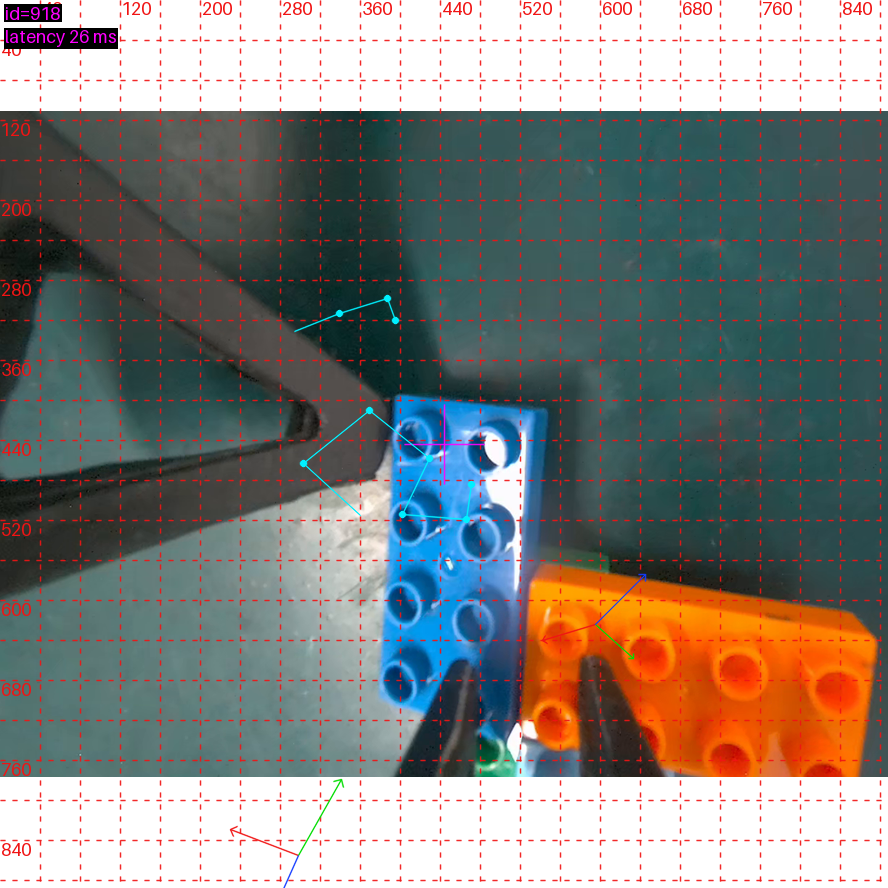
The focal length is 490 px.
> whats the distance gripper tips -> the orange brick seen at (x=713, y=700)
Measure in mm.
38
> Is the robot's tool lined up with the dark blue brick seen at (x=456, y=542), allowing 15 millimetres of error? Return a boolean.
False
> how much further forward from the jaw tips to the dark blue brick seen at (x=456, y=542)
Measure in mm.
13
